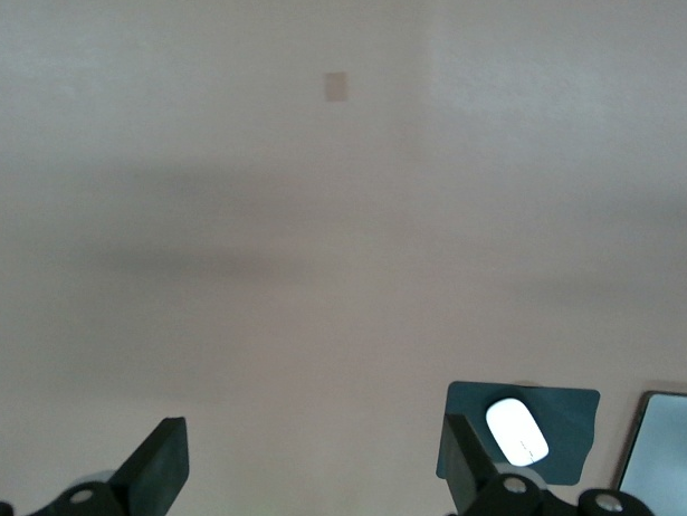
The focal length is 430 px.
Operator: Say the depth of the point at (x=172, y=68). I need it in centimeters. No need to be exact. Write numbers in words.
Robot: forty-seven centimetres
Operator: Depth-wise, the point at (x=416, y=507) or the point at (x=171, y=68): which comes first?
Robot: the point at (x=171, y=68)
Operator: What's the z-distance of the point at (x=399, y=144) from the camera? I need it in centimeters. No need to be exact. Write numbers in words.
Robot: forty-nine centimetres
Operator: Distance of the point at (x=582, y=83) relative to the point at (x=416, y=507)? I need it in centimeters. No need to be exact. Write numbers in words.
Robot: sixty centimetres
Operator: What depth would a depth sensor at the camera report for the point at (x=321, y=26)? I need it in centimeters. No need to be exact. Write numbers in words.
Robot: forty-five centimetres
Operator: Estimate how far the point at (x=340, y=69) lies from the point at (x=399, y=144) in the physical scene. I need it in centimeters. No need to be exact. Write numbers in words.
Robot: ten centimetres
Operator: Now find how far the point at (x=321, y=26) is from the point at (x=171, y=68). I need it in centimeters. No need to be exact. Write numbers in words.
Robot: seventeen centimetres
